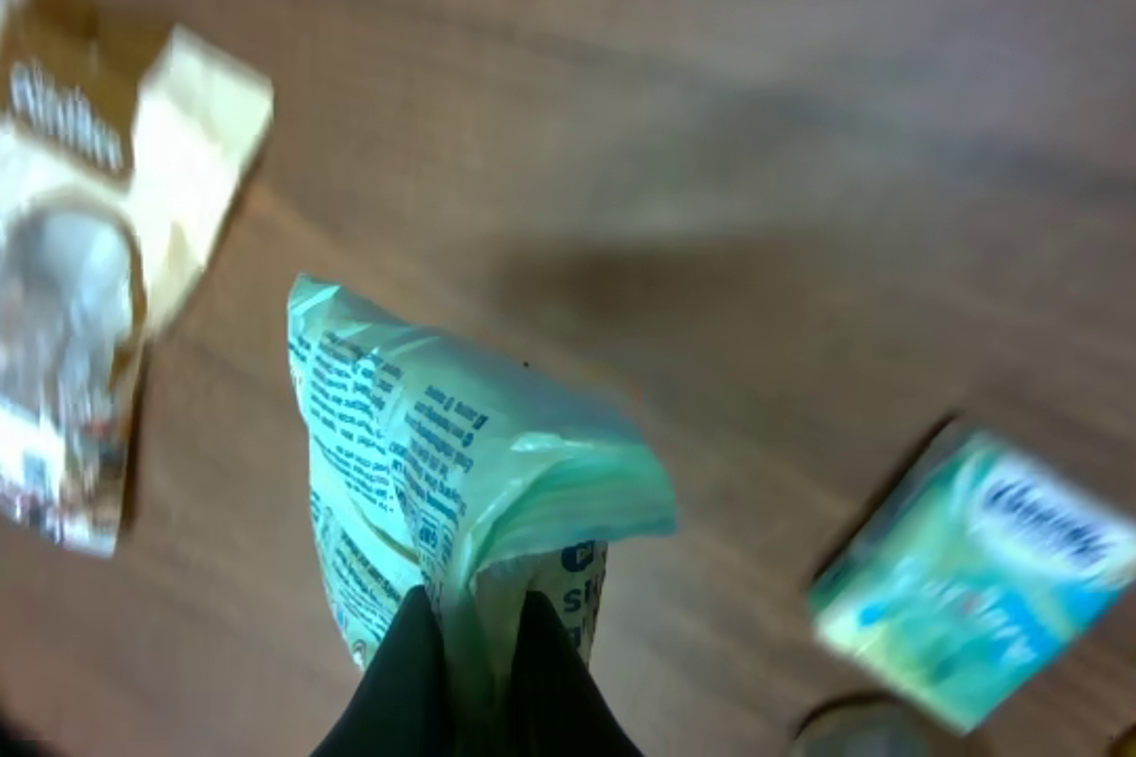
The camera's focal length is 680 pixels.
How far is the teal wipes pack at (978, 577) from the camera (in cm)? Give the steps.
Physical size ≈ 7.3 cm
Opposite edges: (890, 682), (1061, 480)
Size in pixels = √((1061 - 890)² + (682 - 480)²) = 265 px
Depth = focal length × physical size / size in pixels = 680 × 7.3 / 265 = 18.7 cm
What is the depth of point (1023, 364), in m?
0.189
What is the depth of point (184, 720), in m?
0.350
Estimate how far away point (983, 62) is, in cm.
17.6
